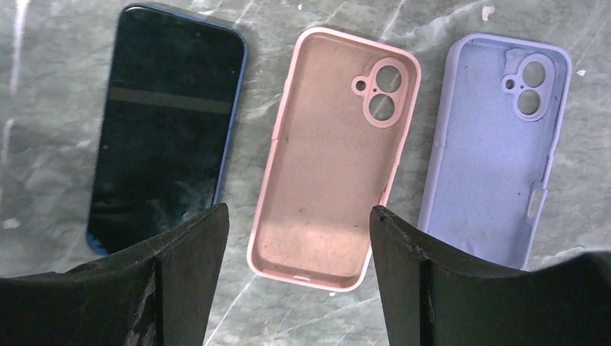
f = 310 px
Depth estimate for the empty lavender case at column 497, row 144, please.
about 20.0cm
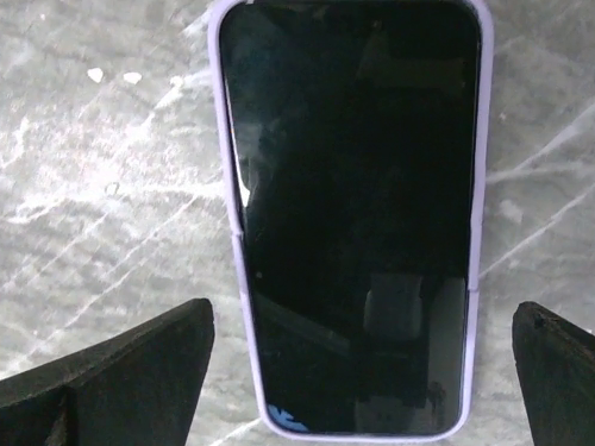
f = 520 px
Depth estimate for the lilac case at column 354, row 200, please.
about 15.4cm
